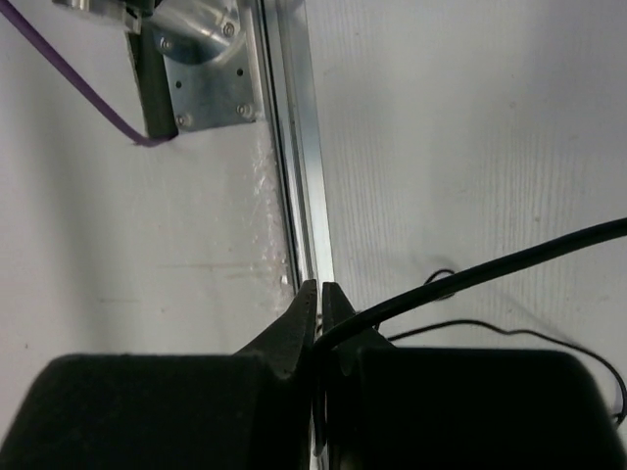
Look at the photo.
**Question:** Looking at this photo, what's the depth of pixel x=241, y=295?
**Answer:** The camera is 371 mm from pixel x=241, y=295.

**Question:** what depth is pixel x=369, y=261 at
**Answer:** I'd estimate 332 mm.

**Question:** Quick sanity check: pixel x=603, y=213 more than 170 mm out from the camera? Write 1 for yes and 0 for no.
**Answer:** 1

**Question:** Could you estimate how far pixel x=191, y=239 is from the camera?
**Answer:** Looks like 372 mm.

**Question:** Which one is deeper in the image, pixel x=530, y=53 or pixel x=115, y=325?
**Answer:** The more distant is pixel x=115, y=325.

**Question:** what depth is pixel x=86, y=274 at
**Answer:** It's roughly 423 mm from the lens.

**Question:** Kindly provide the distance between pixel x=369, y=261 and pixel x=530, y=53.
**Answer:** It's about 194 mm.

